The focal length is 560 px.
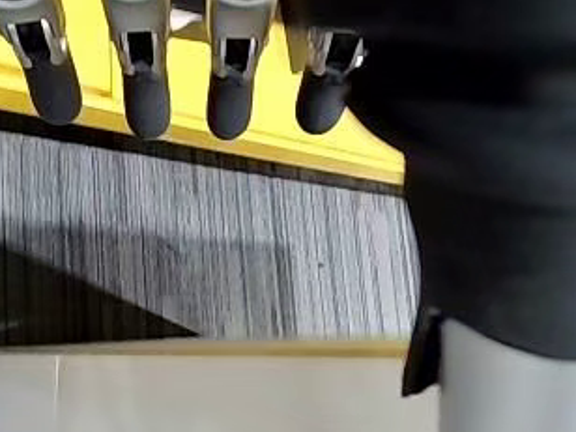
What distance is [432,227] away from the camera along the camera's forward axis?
77 millimetres

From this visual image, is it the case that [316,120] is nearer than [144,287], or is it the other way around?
[316,120]

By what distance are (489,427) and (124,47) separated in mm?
119

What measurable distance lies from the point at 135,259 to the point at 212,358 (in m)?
0.539

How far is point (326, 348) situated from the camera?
156 mm

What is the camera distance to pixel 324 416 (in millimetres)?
151

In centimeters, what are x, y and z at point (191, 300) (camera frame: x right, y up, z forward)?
(-13.0, -11.3, 74.4)

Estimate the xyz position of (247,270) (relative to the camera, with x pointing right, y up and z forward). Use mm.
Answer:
(-60, -79, 821)

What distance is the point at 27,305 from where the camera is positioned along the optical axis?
59.7cm

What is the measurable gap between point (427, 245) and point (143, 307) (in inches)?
25.71

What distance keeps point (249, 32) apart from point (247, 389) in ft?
0.340

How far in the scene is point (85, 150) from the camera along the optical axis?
2.242 ft

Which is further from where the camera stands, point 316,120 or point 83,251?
point 83,251

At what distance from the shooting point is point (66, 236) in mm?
645

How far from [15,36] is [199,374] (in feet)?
0.395

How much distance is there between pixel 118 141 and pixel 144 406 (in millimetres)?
558

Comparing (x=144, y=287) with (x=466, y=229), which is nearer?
(x=466, y=229)

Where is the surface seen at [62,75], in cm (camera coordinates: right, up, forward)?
(-5.7, 3.6, 14.1)

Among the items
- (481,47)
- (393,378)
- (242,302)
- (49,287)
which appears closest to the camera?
(481,47)

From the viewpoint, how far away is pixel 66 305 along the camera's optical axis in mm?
625

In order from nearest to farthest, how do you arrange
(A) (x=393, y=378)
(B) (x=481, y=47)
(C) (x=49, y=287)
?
1. (B) (x=481, y=47)
2. (A) (x=393, y=378)
3. (C) (x=49, y=287)

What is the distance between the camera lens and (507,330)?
0.081 m

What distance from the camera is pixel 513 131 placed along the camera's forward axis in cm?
5.9
